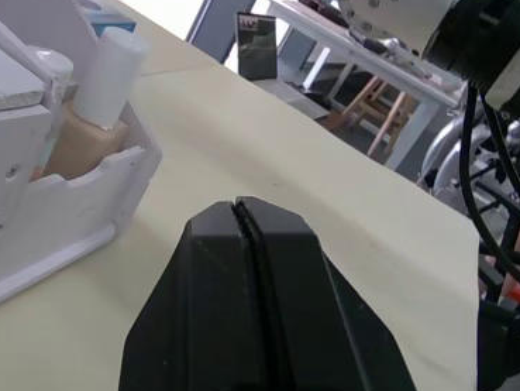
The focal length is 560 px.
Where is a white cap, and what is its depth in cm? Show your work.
Location: (109, 79)
Edges: (90, 123), (129, 32)
Apparent span = √((129 − 90)² + (123 − 32)²) = 99 px
Physical span ≈ 4.8 cm
Distance = focal length × physical span ÷ apparent span = 560 × 4.8 ÷ 99 = 27.2 cm
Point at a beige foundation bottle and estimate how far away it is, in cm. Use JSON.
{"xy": [93, 131], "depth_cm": 27.5}
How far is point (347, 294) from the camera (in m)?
0.071
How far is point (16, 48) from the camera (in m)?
0.192
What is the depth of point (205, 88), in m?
0.654
